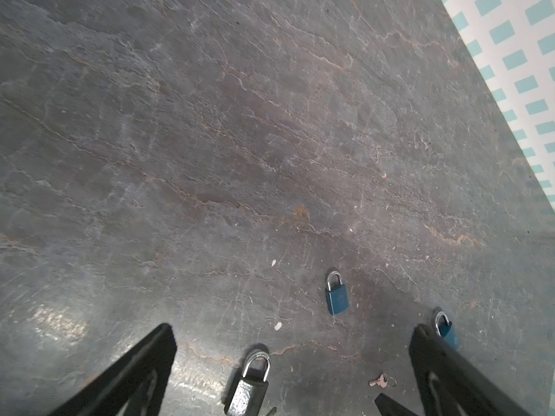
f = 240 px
[request] For the next grasp on the blue padlock at x=337, y=295, shift left or shift right? Reply in plain English.
[reply] For the blue padlock at x=337, y=295, it's right.
[request] What's the offset between my fingertips and the black padlock at x=243, y=407, per axis of my own frame? Reply in plain English.
[reply] About 4.1 cm to the left, 15.5 cm down and 5.0 cm forward.
[request] What is the remaining forward travel for the fingers to reach the blue padlock at x=337, y=295? Reply in plain English.
[reply] 13.1 cm.
